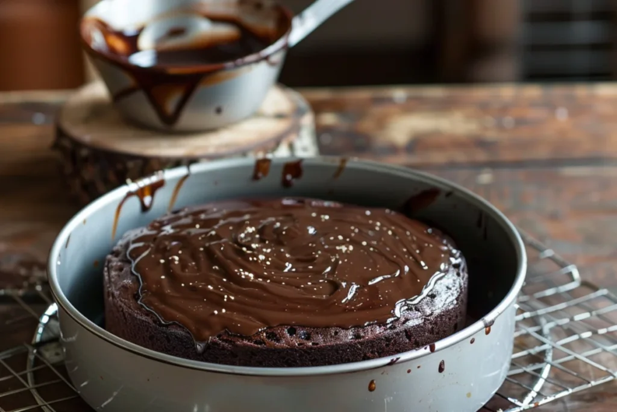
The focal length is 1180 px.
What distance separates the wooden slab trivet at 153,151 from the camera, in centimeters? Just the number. 78.4
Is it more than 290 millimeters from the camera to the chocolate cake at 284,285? yes
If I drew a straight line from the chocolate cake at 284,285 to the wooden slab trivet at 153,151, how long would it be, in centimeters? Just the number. 20.3
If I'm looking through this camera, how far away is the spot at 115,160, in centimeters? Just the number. 78.7
